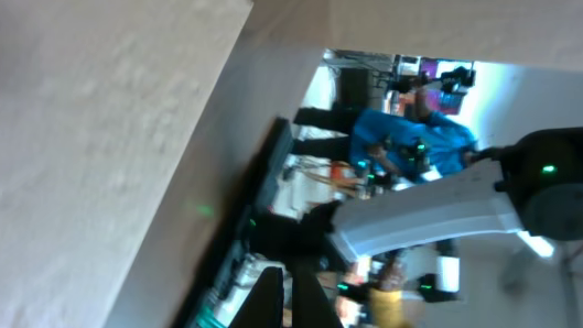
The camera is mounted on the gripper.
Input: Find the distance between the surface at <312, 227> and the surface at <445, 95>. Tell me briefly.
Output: Just about 2.044 m.
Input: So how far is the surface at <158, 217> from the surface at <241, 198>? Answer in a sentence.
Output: The distance is about 0.181 m.
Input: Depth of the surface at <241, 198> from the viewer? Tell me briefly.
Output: Looks like 0.527 m.
